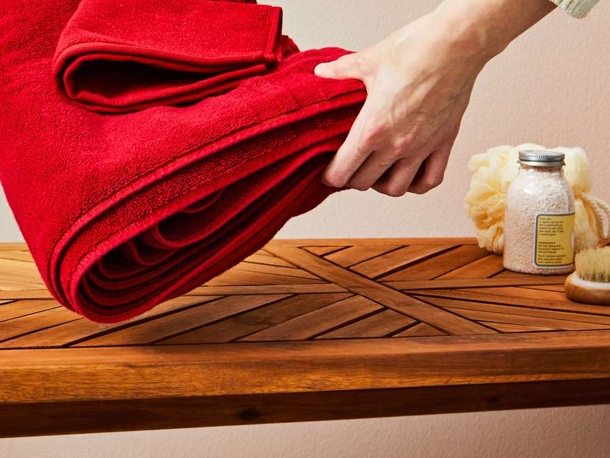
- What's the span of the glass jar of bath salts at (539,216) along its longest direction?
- 0.11 m
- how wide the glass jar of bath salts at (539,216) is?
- 0.06 m
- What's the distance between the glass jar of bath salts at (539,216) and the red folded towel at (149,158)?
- 0.49 m
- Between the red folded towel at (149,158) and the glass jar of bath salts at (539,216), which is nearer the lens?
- the red folded towel
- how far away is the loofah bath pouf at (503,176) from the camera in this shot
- 1.46 m
